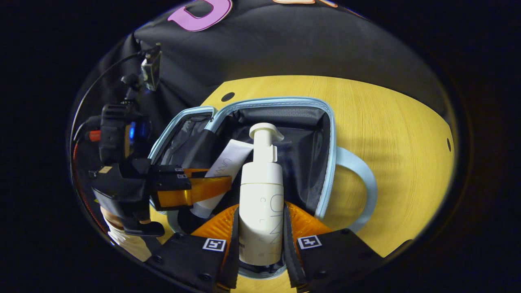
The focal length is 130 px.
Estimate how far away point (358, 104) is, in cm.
29.0
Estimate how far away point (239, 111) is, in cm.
30.0
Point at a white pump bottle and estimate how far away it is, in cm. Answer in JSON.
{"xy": [261, 195], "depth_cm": 11.4}
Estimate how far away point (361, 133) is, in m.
0.248
